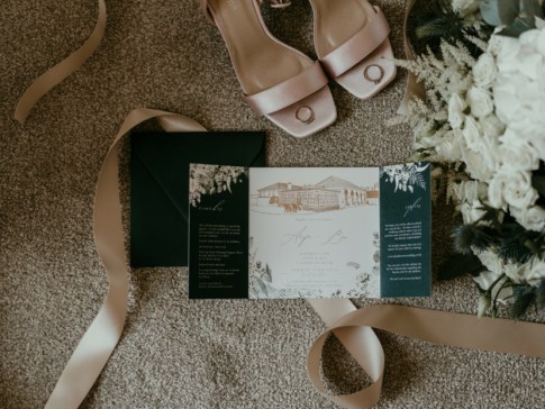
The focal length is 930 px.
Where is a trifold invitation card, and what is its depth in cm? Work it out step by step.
Location: (310, 233)
Edge pixels: (189, 233), (429, 230)
Size in the image = √((429 - 189)² + (233 - 230)²) = 240 px
True size ≈ 27.0 cm
Distance from the camera = focal length × true size / size in the image = 930 × 27.0 / 240 = 104.6 cm
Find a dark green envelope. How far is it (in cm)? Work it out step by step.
Location: (173, 187)
Edge pixels: (130, 262), (216, 132)
Size in the image = √((216 - 130)² + (262 - 132)²) = 156 px
True size ≈ 17.7 cm
Distance from the camera = focal length × true size / size in the image = 930 × 17.7 / 156 = 105.5 cm
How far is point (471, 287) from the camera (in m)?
1.055
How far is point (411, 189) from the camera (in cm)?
103.5
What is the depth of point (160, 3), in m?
1.077
